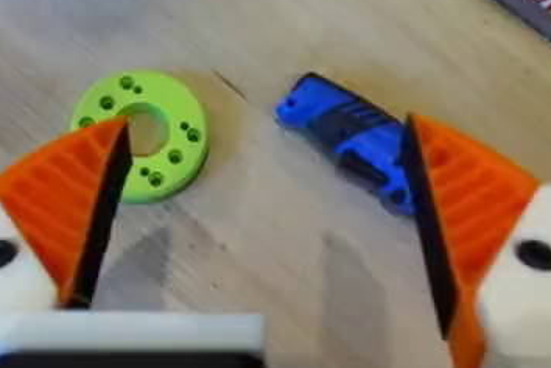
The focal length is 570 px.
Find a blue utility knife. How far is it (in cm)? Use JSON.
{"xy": [349, 133], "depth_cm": 38.2}
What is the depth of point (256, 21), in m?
0.441
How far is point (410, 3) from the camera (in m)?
0.475
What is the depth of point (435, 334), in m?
0.375
